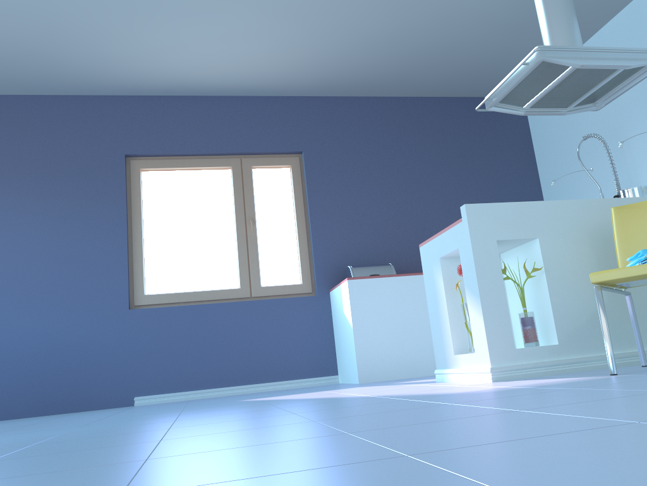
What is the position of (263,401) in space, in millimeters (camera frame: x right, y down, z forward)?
(-303, 794, 2810)

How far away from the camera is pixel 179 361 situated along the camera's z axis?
4.26 meters

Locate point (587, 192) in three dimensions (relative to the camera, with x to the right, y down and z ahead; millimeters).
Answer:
(2197, -417, 4655)

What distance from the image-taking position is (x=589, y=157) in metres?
4.61

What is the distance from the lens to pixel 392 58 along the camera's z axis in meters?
4.53

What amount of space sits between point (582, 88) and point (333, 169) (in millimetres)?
2173

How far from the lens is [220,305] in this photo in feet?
14.5

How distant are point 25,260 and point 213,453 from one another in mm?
3776

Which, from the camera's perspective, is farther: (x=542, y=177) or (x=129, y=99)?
(x=542, y=177)

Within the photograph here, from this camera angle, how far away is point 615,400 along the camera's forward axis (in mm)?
1229

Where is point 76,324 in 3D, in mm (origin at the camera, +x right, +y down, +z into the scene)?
(-1840, 605, 4178)

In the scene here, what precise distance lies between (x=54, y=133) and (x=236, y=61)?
5.18 ft

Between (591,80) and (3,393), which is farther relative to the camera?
(3,393)

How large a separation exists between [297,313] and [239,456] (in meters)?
3.57

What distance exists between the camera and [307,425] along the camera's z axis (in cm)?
138

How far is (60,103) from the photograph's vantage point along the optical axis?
4540 millimetres

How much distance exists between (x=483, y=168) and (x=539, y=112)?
1.71m

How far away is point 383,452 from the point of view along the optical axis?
845 millimetres

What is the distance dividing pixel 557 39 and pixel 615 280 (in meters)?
1.78

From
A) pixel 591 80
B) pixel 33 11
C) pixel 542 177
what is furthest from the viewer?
pixel 542 177

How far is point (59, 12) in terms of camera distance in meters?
3.57

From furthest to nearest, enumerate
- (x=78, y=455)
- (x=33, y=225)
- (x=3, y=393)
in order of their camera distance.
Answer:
(x=33, y=225) → (x=3, y=393) → (x=78, y=455)

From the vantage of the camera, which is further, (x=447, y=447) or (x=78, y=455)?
(x=78, y=455)
